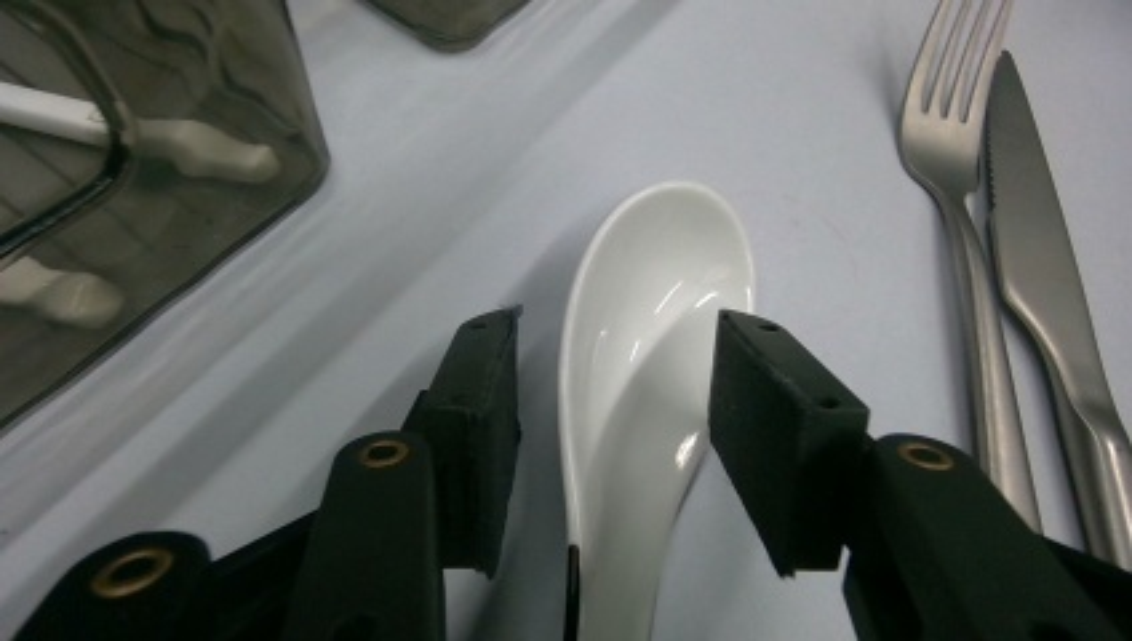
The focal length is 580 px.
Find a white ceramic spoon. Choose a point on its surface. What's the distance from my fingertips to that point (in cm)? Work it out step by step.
Where the fingertips would meet: pixel (615, 359), depth ≈ 11.4 cm
White ceramic spoon: pixel (655, 268), depth ≈ 11.1 cm
Forward = object depth - fingertip depth = 11.1 - 11.4 = -0.3 cm
Right of the fingertips ≈ 0.7 cm
Down from the fingertips ≈ -1.7 cm
Distance = √(forward² + right² + down²) = √((-0.3)² + 0.7² + (-1.7)²) = 1.9 cm
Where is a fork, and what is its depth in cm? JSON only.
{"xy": [957, 161], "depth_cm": 15.5}
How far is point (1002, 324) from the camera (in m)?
0.137
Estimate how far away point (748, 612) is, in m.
0.102
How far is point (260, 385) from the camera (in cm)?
10.7
